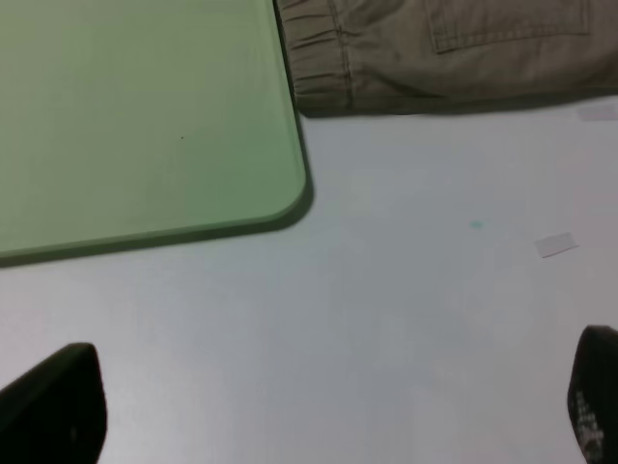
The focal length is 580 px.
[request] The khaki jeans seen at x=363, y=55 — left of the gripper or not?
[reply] nope
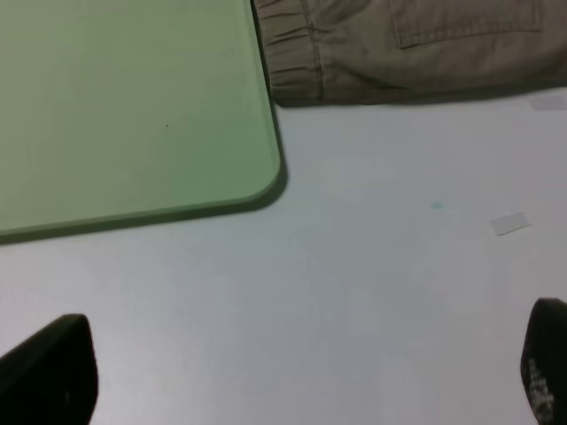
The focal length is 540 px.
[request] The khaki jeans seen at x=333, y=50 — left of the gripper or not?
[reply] nope
